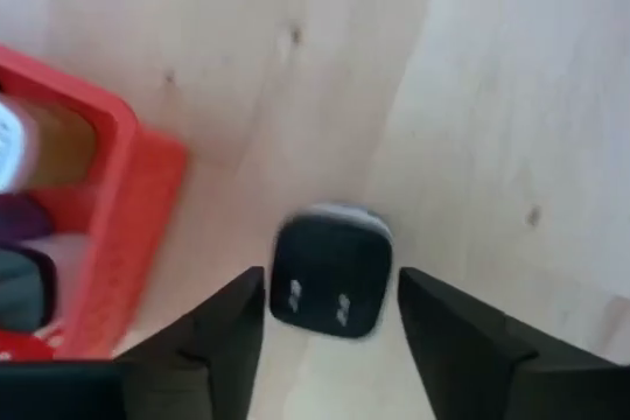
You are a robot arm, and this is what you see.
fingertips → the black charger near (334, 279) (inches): 0.3
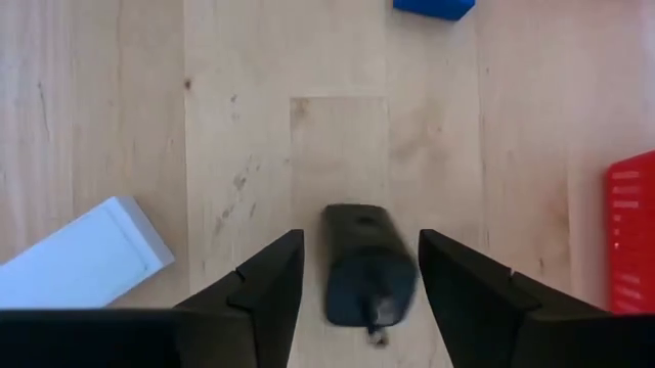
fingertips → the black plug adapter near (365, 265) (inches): 0.4
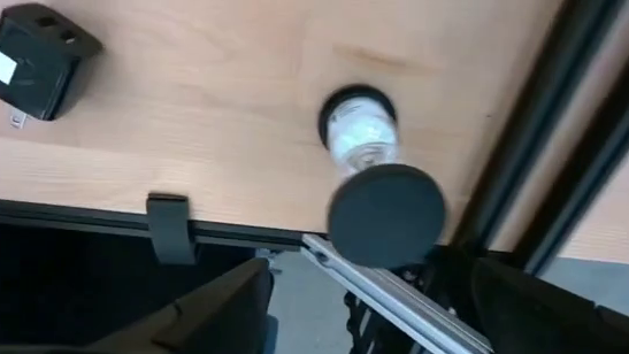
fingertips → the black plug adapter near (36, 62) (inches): 7.1
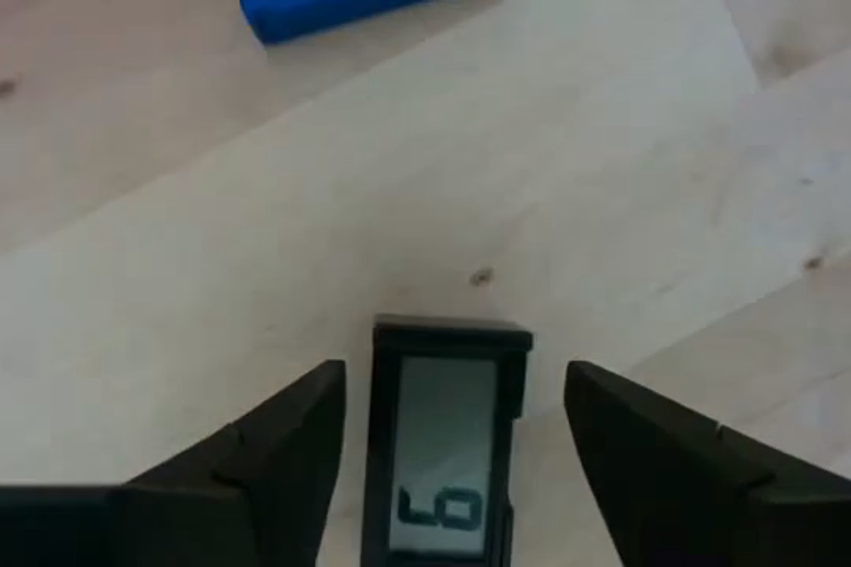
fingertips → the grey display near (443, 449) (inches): 0.6
